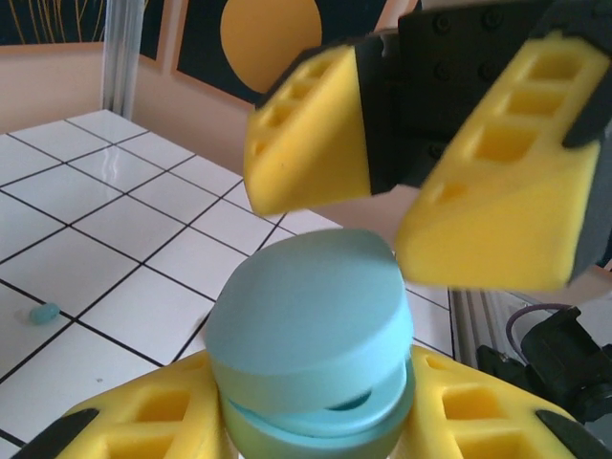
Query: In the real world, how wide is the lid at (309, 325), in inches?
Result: 1.4 in or so.
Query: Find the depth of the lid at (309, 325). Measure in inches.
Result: Close to 2.5 in.
